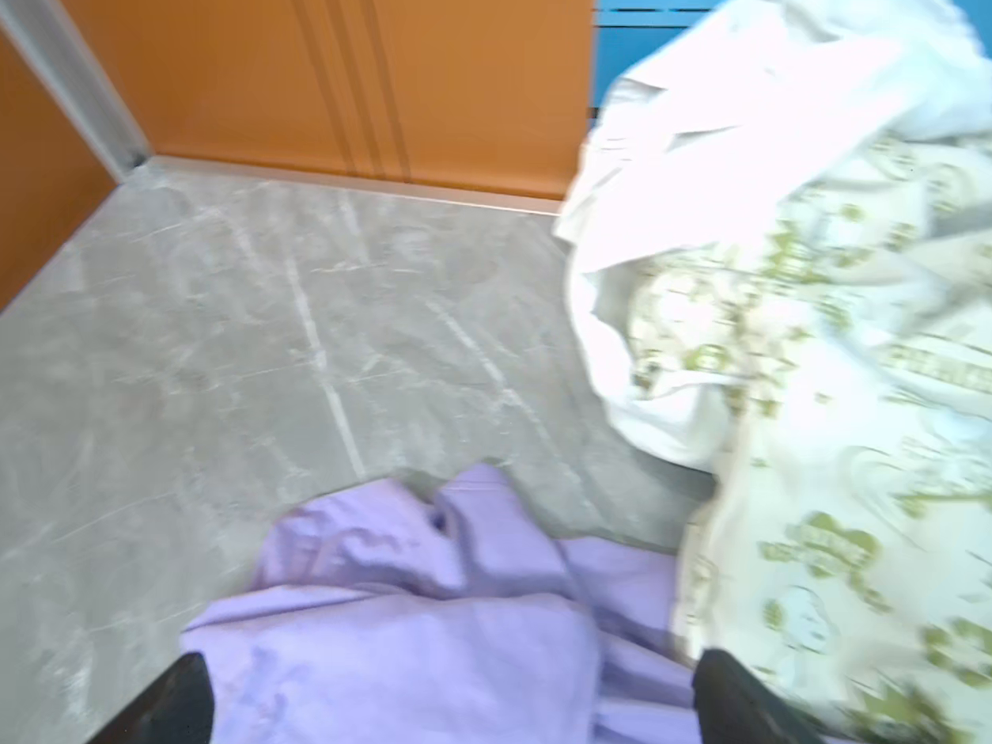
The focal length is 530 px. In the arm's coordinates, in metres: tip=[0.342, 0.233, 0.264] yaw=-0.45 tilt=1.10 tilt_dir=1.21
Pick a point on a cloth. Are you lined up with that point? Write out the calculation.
Cloth: pixel (410, 703)
Going straight down, the gripper lands at: (517, 741)
Gap right in the image ≈ -0.052 m
Gap up in the image ≈ 0.016 m
Image right, in the arm's axes = (cos(yaw), sin(yaw)) = (cos(-0.45), sin(-0.45)) = (0.900, -0.435)
Image up, in the arm's axes = (-sin(yaw), cos(yaw)) = (0.435, 0.900)
Move = gap right × image right + gap up × image up = -0.052 × (0.900, -0.435) + 0.016 × (0.435, 0.900) = (-0.040, 0.037) m
Goal = tip + move = (0.342, 0.233) + (-0.040, 0.037) = (0.302, 0.270) m
Length of the move = √((-0.040)² + 0.037²) = 0.054 m
Lined up (within 0.02 m)? 0.054 ≥ 0.02, so no
